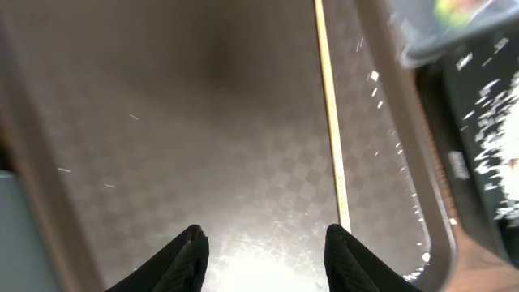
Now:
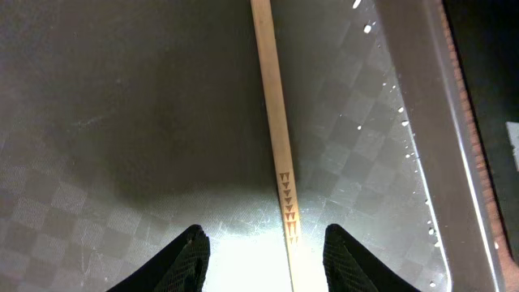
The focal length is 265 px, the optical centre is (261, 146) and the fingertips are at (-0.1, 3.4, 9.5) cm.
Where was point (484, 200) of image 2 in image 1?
[444, 196]
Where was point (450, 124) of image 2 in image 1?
[421, 154]
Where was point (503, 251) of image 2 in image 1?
[458, 226]
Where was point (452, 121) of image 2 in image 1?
[424, 151]
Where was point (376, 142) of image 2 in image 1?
[385, 161]
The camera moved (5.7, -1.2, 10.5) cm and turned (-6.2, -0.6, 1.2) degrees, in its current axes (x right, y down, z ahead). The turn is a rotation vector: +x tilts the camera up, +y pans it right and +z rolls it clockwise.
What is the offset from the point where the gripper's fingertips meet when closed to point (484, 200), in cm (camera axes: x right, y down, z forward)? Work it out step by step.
In image 1: (444, 196)
Lens distortion: small
Corrected for the turn = (444, 196) rotated by (6.2, 0.6, -1.2) degrees = (446, 163)
Shift in x = 446 − 484 = -38 px
Pixels from centre = 446 − 261 = 185 px
Depth = (focal length × move right − pixels from centre × move ahead) ÷ shift = (265 × 5.7 − 185 × 10.5) ÷ (-38) = (1510.5 − 1942.5) ÷ (-38) = -432 ÷ (-38) = 11.4 cm
Right of the camera ≈ 9.8 cm
Down from the camera ≈ 2.3 cm
From the fingertips = (right, down, depth) − fingertips = (9.8, 2.3, 11.4) − (-0.1, 3.4, 9.5) = (9.9, -1.1, 1.9) cm
Between the fingers? no
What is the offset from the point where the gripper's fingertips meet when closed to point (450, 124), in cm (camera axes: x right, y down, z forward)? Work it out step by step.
In image 1: (421, 154)
Lens distortion: small, but the shift is too small to rely on once the turn is undone
Estimated depth ≈ 11.4 cm
Right of the camera = (x − centre x) × depth ÷ focal length = (450 − 261) × 11.4 ÷ 265 = 8.1 cm
Down from the camera = (y − centre y) × depth ÷ focal length = (124 − 146) × 11.4 ÷ 265 = -0.9 cm
From the fingertips = (right, down, depth) − fingertips = (8.1, -0.9, 11.4) − (-0.1, 3.4, 9.5) = (8.2, -4.3, 1.9) cm
Between the fingers? no
